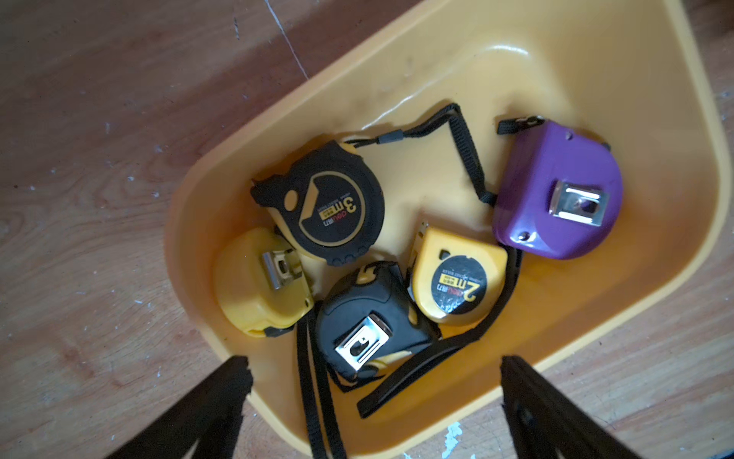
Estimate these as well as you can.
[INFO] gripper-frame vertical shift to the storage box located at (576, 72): 9.4 cm up
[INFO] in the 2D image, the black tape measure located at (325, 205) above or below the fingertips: above
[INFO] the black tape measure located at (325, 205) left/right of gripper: left
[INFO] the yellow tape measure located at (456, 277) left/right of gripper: right
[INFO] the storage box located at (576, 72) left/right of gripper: right
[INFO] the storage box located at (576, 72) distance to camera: 15.2 cm
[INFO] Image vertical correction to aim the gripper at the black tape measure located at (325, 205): up
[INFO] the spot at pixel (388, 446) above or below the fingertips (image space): below
